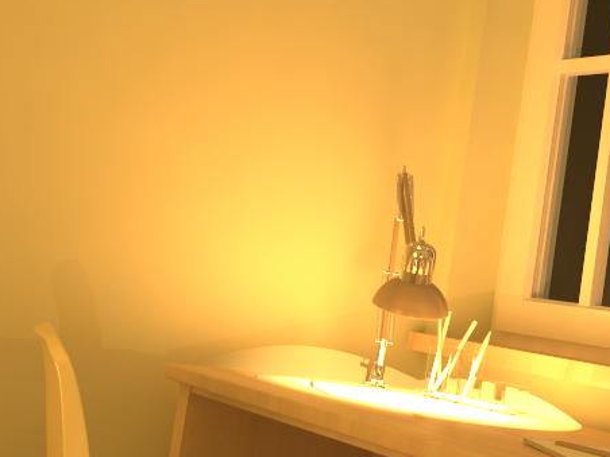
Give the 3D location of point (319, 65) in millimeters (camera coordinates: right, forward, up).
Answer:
(30, 2562, 351)

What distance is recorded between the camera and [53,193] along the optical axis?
2.24 meters

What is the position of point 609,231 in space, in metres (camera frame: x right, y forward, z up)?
(0.64, 2.55, 0.00)

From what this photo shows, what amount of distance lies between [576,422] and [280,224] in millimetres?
717

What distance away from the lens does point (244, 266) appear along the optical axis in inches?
97.5

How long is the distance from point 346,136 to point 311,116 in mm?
101

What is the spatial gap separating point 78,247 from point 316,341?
591 mm

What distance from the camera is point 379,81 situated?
8.70ft

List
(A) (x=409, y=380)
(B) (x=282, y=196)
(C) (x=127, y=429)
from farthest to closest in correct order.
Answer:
(A) (x=409, y=380), (B) (x=282, y=196), (C) (x=127, y=429)

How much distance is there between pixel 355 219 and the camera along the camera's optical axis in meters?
2.63

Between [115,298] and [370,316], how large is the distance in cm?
62

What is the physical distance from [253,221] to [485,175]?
0.60 m

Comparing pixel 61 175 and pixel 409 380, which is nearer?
pixel 61 175

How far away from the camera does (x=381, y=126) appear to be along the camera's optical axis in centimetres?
266

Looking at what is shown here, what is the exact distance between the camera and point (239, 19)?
2.45 metres

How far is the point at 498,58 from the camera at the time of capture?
109 inches

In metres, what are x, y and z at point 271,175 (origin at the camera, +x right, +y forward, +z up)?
(-0.07, 2.51, 0.11)

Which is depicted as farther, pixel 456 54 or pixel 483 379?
pixel 456 54

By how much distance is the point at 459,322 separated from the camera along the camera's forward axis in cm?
274

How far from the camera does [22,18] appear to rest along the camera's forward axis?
219 cm

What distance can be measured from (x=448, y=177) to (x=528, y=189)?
18 centimetres

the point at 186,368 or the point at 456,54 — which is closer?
the point at 186,368

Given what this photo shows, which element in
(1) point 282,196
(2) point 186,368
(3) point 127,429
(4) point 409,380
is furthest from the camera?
(4) point 409,380
